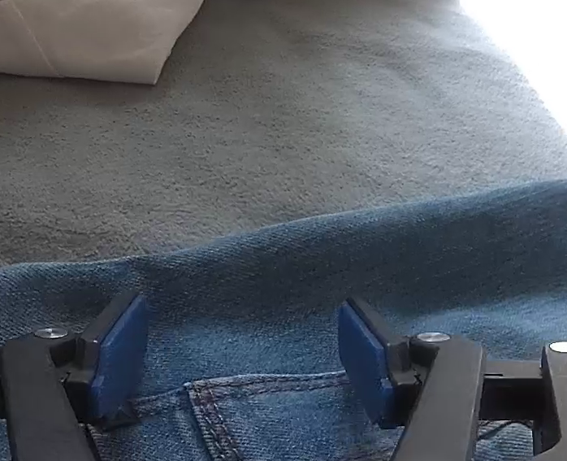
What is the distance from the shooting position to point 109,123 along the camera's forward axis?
9.34 inches

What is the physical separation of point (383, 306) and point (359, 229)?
25 mm

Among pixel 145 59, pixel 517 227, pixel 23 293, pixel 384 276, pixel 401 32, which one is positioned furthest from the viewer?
pixel 401 32

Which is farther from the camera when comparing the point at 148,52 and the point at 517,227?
the point at 148,52

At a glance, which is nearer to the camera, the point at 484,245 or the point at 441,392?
the point at 441,392

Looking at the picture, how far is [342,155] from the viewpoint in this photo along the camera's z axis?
0.25 meters

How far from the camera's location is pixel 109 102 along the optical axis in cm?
24.5

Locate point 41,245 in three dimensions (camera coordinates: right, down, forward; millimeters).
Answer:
(-78, 6, 189)

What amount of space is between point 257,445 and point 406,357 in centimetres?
5.7

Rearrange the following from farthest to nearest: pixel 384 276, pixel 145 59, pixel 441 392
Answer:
1. pixel 145 59
2. pixel 384 276
3. pixel 441 392

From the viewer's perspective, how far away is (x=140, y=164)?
0.741ft

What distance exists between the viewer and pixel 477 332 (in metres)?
0.19

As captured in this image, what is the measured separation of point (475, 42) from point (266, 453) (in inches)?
12.11

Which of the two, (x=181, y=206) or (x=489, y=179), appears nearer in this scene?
(x=181, y=206)

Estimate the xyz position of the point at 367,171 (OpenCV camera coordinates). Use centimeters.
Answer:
(3.5, -2.4, 25.0)

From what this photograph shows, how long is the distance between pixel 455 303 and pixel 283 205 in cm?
7.3

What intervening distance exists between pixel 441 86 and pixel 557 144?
7.1 cm

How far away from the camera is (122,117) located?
0.24 m

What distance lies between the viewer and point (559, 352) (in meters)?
0.09

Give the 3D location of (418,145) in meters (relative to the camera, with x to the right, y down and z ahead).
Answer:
(0.061, -0.037, 0.270)

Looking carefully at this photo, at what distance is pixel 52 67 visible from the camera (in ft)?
0.79

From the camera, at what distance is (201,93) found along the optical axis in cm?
26.3

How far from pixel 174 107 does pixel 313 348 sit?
0.425 feet
